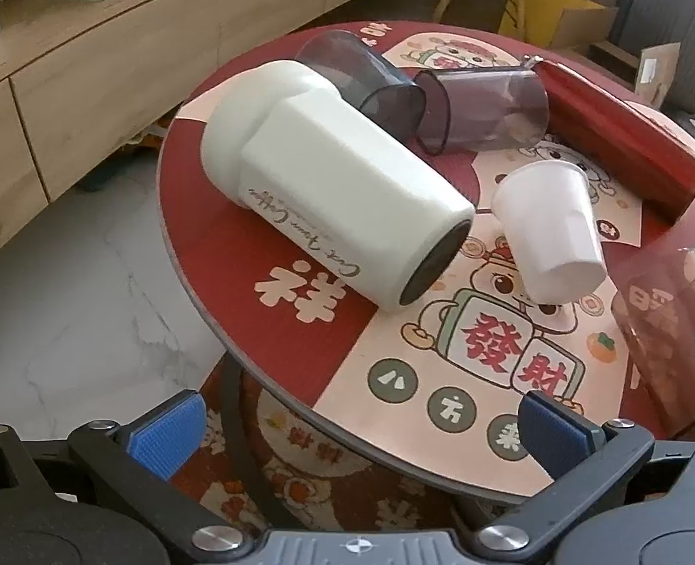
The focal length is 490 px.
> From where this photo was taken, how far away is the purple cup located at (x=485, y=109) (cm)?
Depth: 32.7 cm.
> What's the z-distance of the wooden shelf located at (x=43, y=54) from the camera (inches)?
The depth is 19.5 in.
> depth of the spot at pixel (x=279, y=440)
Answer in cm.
The depth is 64.6 cm.
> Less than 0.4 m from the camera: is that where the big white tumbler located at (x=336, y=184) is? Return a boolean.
True
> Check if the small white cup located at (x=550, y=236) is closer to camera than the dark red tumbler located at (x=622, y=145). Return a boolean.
True
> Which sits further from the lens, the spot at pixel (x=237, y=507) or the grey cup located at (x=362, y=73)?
The spot at pixel (x=237, y=507) is more distant.
